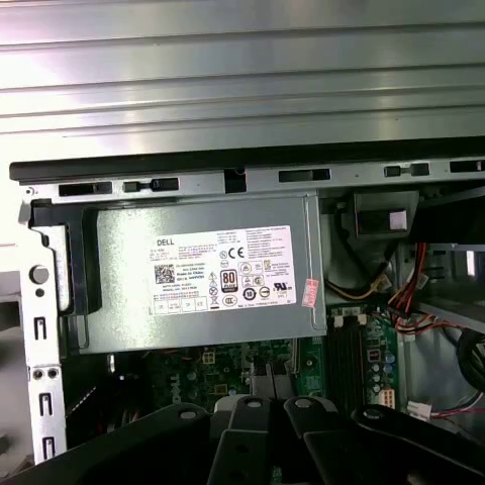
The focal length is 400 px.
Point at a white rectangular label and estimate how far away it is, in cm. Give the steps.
Location: (238, 268)
Endpoints: (151, 276), (292, 265)
Size in pixels = √((292 - 151)² + (276 - 265)²) = 141 px
Physical size ≈ 7.6 cm
Distance = focal length · physical size / size in pixels = 400 · 7.6 / 141 = 21.6 cm
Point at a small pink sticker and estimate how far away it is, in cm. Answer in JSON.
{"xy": [310, 293], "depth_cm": 21.8}
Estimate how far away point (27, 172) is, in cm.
19.6
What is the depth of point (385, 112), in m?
0.374
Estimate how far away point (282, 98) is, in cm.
37.0
